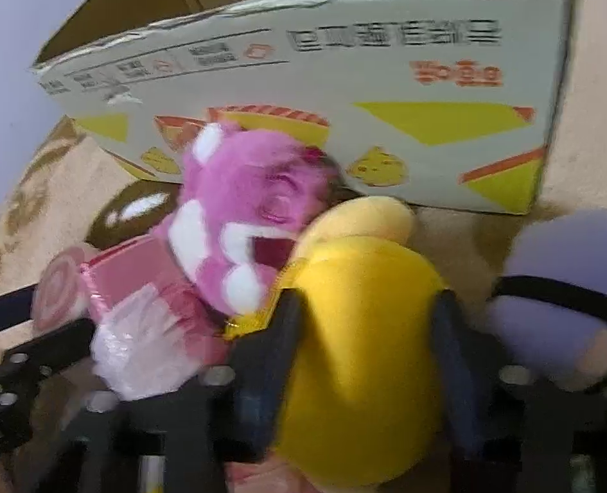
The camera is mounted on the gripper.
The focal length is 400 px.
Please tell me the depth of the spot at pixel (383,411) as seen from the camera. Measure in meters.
0.108m
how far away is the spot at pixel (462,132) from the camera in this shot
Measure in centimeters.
11.6cm
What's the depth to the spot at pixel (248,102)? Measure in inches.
5.2in
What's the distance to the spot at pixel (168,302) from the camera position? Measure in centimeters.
15.8cm
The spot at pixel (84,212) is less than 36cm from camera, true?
yes
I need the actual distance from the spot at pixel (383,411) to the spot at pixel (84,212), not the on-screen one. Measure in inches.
10.6in
